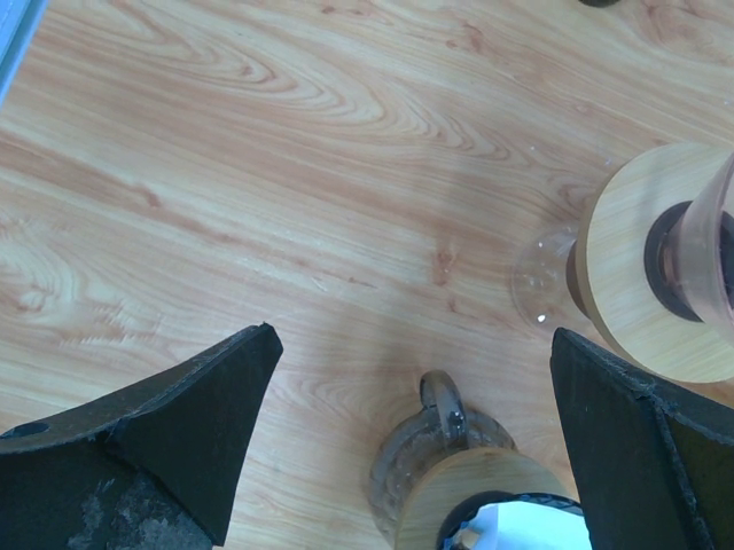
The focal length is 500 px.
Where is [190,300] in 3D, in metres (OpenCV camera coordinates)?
(-0.120, 0.018, 0.354)

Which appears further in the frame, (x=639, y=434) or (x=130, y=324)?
(x=130, y=324)

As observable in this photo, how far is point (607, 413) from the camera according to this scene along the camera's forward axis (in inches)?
4.03

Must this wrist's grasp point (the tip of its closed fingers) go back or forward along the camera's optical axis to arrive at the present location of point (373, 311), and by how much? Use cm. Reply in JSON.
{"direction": "forward", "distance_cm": 21.3}

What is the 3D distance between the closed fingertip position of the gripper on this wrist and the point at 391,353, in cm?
21.5

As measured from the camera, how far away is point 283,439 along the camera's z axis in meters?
0.350

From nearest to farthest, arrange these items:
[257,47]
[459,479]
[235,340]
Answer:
[235,340] < [459,479] < [257,47]

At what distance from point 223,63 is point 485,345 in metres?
0.281

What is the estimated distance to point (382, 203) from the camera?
36.8 cm

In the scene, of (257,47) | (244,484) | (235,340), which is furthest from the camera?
(257,47)

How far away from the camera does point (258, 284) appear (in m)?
0.358

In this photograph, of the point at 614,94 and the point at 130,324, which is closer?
the point at 130,324

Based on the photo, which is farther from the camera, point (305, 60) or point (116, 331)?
point (305, 60)

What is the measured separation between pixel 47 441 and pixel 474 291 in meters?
0.322

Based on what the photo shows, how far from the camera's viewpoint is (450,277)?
14.44 inches

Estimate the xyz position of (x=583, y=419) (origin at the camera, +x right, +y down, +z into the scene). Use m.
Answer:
(0.053, 0.036, 0.117)

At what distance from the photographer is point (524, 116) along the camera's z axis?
1.248 feet

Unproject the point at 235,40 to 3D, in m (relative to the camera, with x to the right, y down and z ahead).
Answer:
(-0.094, -0.171, 0.371)

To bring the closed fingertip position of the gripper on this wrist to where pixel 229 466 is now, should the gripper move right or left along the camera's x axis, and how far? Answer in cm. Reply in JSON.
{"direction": "left", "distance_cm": 4.5}

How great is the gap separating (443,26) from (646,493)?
14.86 inches

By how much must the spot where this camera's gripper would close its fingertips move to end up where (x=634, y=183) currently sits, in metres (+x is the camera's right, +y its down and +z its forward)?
(0.118, -0.063, 0.081)

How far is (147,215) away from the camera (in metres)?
0.357

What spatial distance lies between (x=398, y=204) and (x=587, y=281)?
17.4 cm

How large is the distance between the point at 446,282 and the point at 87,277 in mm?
248

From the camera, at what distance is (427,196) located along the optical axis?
0.371 m

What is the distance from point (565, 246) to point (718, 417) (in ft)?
1.036

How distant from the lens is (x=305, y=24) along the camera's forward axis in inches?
14.75
